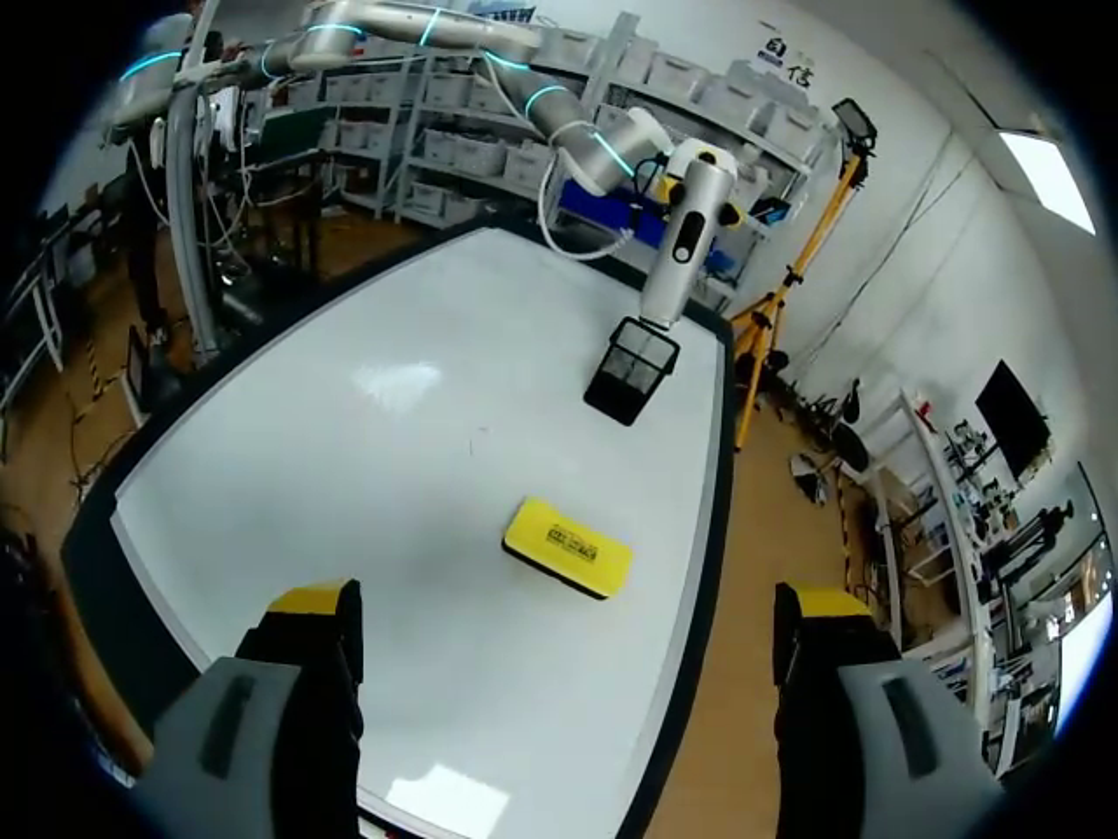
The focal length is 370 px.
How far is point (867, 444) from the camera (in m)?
2.255
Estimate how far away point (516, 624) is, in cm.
26.7
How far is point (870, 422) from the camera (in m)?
2.267
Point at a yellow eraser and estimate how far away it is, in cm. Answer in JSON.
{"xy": [587, 560], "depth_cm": 30.2}
